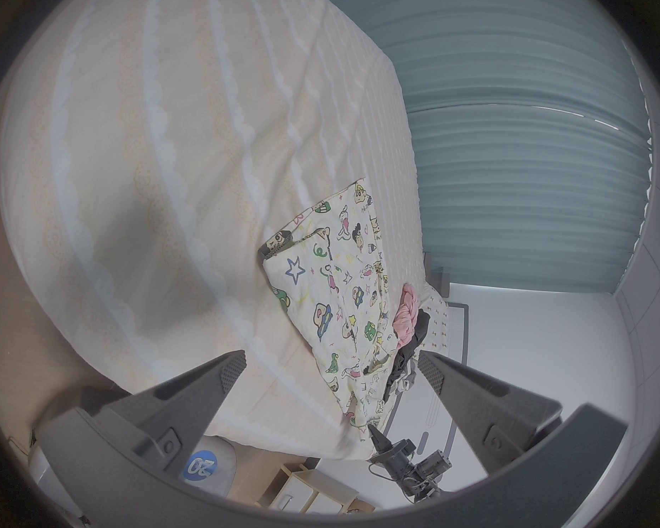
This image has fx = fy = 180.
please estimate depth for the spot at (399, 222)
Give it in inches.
26.9 inches.

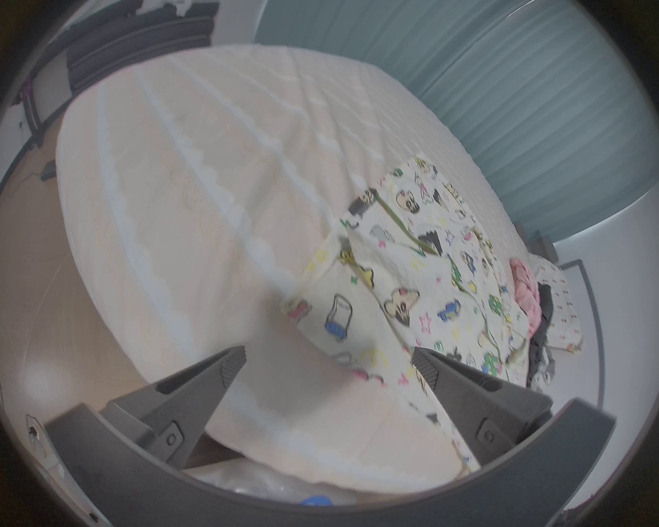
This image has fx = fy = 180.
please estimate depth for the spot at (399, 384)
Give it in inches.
5.5 inches.

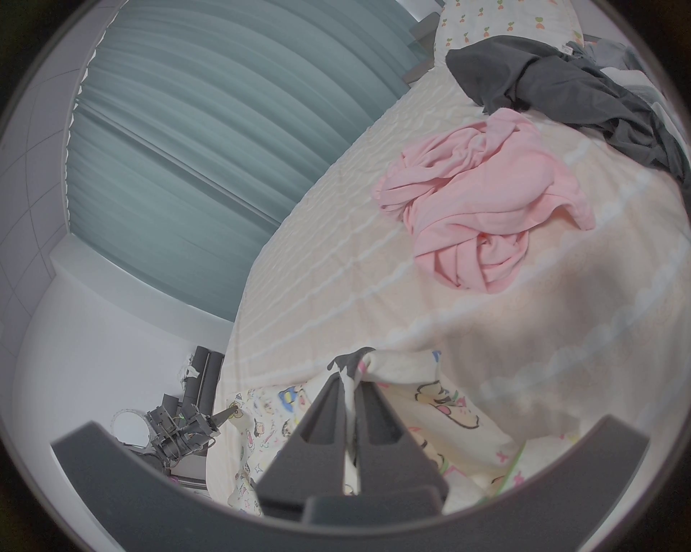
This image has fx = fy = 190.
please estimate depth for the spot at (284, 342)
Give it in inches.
15.4 inches.

